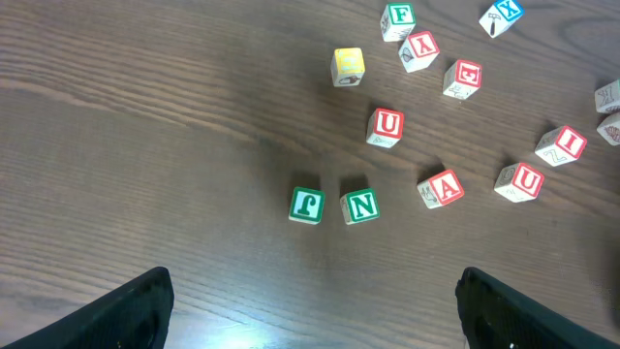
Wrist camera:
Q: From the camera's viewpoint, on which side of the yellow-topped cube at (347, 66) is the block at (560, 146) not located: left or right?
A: left
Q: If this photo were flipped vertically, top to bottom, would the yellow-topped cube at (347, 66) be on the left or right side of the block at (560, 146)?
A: left
